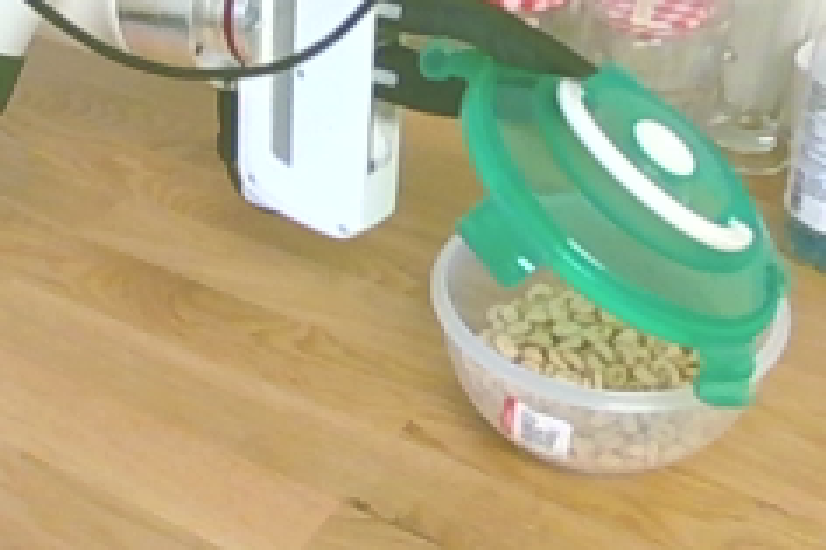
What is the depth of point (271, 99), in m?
0.655
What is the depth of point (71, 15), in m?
0.677
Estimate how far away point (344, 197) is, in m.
0.645
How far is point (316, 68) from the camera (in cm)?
63.0
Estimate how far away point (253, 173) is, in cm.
67.1
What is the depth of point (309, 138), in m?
0.645
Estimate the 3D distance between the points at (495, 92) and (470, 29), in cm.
2.9
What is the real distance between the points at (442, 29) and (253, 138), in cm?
12.1
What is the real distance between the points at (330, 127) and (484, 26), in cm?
9.4
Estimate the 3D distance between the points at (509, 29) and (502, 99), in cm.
3.0
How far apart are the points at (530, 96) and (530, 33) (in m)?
0.029
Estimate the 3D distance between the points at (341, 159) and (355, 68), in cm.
4.6
